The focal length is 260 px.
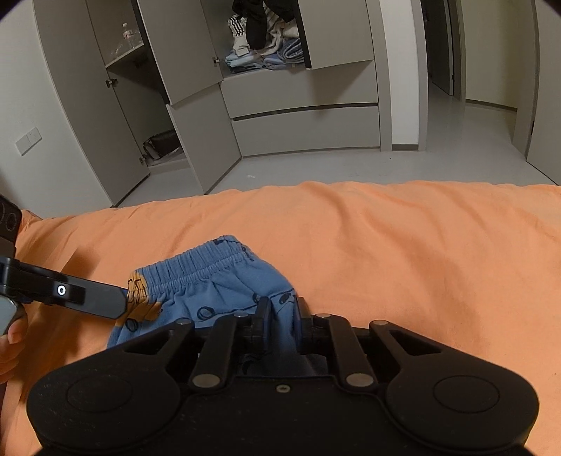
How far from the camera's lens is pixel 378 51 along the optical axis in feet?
3.201

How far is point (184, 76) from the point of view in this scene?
3.331ft

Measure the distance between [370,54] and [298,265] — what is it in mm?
1303

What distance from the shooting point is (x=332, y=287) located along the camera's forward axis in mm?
176

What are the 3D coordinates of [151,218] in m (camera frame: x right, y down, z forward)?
(-0.166, -0.031, 0.301)

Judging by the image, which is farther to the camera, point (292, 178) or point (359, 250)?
point (292, 178)

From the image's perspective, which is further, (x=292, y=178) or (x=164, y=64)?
(x=292, y=178)

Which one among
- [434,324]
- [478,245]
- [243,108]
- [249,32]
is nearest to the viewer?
[434,324]

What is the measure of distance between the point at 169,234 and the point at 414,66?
4.586ft

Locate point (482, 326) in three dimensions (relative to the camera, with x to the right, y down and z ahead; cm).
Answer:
(12.3, 5.2, 12.1)

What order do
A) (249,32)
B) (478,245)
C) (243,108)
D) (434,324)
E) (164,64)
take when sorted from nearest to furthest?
1. (434,324)
2. (478,245)
3. (164,64)
4. (249,32)
5. (243,108)

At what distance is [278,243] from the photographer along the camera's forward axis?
8.50 inches

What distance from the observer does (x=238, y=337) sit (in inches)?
3.61

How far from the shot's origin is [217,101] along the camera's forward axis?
1284 mm

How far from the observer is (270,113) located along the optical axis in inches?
53.32

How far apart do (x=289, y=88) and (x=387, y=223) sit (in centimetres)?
128.2

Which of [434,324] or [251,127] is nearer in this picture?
[434,324]

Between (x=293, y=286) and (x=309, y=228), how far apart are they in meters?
0.055

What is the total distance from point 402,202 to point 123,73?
2.187 meters

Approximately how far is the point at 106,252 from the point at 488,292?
386mm

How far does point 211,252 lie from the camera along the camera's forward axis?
0.538 feet

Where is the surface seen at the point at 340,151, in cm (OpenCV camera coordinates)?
(33.4, -53.8, 145.4)

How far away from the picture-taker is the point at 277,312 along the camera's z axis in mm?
137
